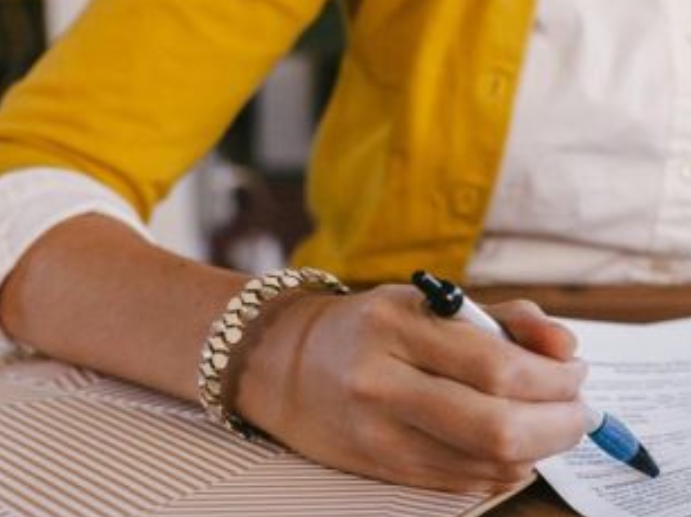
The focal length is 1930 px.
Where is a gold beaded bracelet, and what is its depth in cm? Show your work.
Pixel: (238, 330)
Opposite edges: (202, 407), (292, 269)
Apparent span = √((292 − 202)² + (407 − 269)²) = 165 px
Actual span ≈ 6.4 cm
Distance = focal length × actual span / apparent span = 1930 × 6.4 / 165 = 74.9 cm
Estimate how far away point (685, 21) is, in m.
1.053
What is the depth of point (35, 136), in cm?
90.9
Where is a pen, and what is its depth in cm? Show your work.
Pixel: (595, 418)
Opposite edges: (416, 272), (655, 472)
Apparent span = √((655 − 416)² + (472 − 272)²) = 312 px
Actual span ≈ 11.7 cm
Distance = focal length × actual span / apparent span = 1930 × 11.7 / 312 = 72.4 cm
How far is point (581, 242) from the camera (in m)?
1.102
